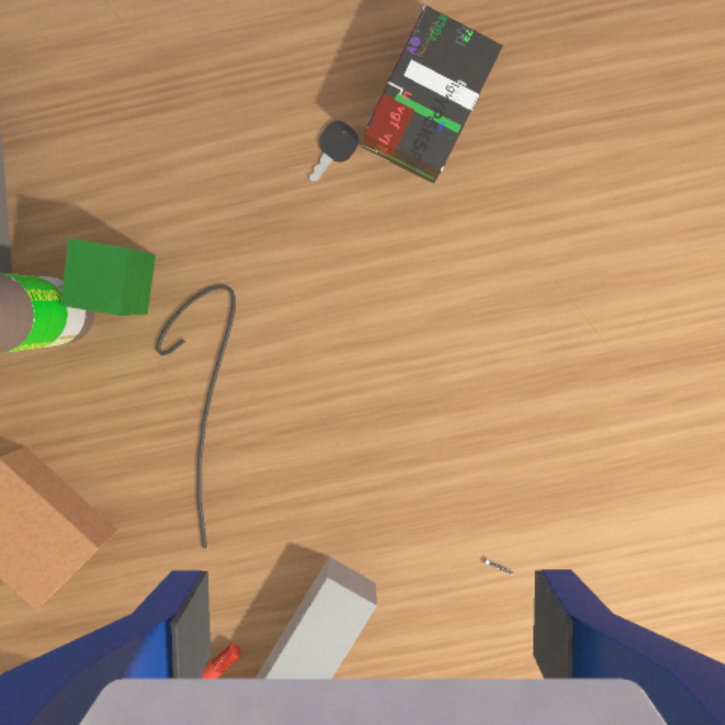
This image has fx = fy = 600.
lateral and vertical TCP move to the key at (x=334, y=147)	2.5 centimetres to the left, 17.2 centimetres up
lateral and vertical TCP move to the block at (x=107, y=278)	16.3 centimetres to the left, 8.1 centimetres up
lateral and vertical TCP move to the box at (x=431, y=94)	3.8 centimetres to the right, 19.5 centimetres up
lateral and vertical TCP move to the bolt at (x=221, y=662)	10.8 centimetres to the left, 19.5 centimetres down
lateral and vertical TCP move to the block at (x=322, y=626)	3.3 centimetres to the left, 15.5 centimetres down
